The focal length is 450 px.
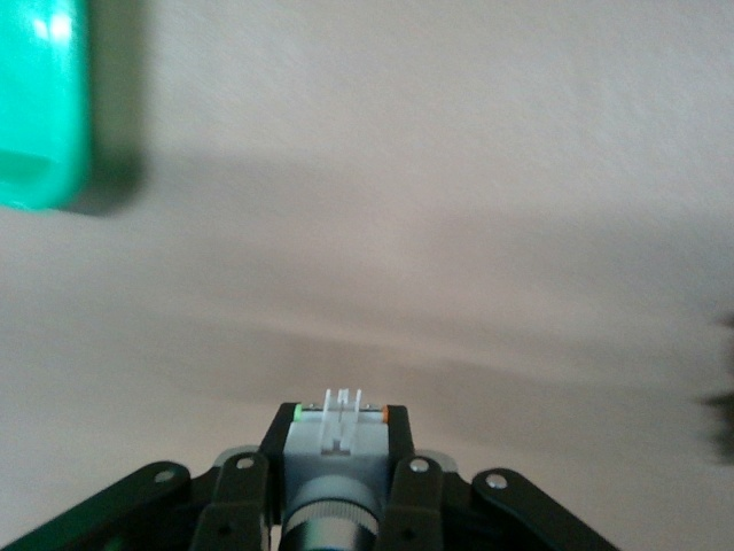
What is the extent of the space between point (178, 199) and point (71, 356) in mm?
112

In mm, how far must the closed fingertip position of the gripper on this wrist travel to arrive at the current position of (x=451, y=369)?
72

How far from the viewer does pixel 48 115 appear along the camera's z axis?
20.0cm

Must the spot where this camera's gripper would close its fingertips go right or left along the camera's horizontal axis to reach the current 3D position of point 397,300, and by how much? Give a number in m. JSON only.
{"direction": "right", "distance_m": 0.023}

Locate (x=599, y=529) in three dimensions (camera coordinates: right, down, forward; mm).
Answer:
(119, 130, 229)

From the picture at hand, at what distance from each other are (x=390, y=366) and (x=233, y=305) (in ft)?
0.271

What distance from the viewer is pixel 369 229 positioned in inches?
7.84

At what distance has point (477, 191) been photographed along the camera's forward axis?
0.619ft

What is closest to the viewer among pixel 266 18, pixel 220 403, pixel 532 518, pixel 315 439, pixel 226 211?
pixel 532 518

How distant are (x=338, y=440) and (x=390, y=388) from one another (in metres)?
0.096

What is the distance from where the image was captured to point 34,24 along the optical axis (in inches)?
7.45

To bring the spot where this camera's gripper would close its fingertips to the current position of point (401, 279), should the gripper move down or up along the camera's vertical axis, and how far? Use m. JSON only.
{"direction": "up", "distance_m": 0.063}

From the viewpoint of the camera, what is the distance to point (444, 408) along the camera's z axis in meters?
0.220

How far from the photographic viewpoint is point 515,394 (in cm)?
21.3

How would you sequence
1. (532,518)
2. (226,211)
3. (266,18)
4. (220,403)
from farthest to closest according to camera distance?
(220,403) > (226,211) > (266,18) > (532,518)

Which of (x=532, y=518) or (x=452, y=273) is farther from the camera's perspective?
(x=452, y=273)

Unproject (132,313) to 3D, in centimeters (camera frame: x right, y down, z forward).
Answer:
(-12.2, 1.7, 22.6)

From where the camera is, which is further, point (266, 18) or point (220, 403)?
point (220, 403)

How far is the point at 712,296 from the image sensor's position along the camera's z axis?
0.620 feet

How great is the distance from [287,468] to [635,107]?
181 millimetres

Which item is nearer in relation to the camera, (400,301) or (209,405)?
(400,301)

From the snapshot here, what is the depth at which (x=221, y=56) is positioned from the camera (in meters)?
0.186

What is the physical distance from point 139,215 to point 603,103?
20.8cm

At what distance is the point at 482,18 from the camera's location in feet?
0.558

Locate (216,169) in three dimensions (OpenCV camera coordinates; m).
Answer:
(-0.070, -0.050, 0.200)

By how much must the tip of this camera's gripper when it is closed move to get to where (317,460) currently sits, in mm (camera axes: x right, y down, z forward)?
(-4, -13, -43)
